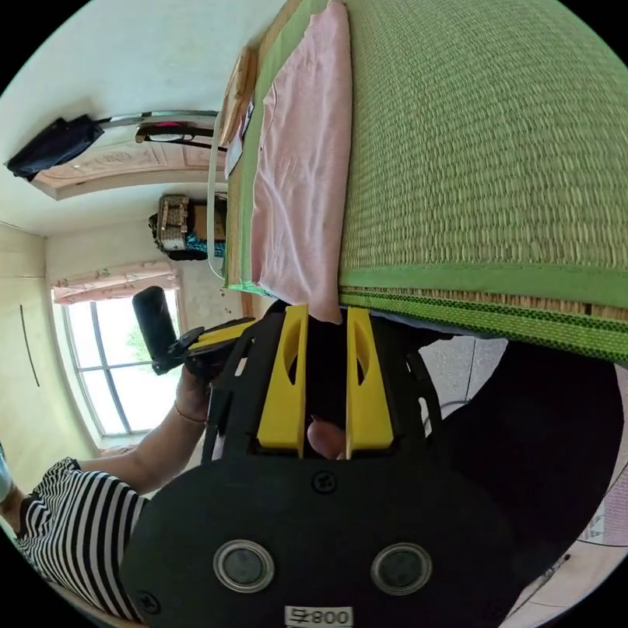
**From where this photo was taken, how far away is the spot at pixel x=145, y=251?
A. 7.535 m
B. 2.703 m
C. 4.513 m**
B

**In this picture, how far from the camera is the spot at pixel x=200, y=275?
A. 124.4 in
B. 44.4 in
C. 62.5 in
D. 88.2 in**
A

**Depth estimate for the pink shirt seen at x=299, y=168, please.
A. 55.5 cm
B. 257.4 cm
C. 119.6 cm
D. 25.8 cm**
D

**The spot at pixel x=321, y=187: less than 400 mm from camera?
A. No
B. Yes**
B

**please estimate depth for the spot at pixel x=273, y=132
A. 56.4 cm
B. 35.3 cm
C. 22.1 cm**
B

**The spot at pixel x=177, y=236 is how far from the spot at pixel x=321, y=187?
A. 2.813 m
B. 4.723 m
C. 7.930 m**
A

